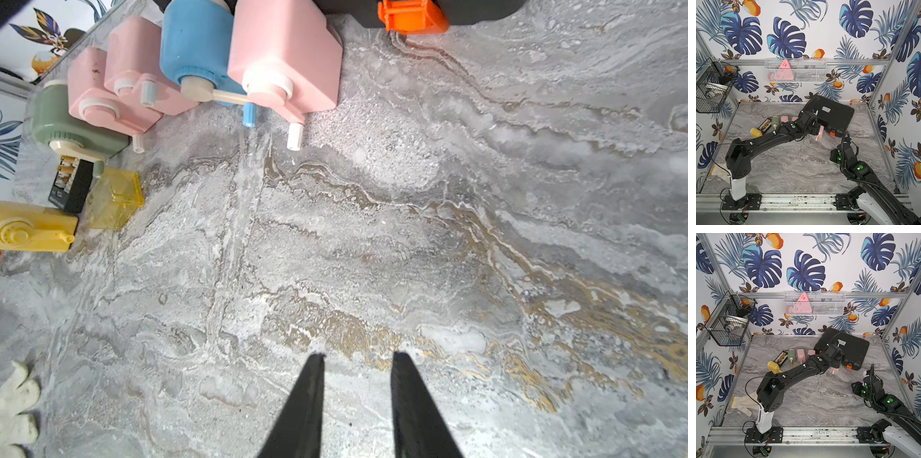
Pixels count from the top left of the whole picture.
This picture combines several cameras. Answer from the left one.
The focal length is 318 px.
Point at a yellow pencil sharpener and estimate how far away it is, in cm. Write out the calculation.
Pixel: (26, 229)
Edge pixels: (21, 251), (27, 203)
Apparent size = sqrt((27 - 21)**2 + (251 - 203)**2) = 48 px
True size ~ 5.9 cm
Depth = focal length * true size / apparent size = 318 * 5.9 / 48 = 39.1 cm
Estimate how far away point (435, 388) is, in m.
0.195
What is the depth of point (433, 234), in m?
0.214
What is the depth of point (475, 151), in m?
0.211
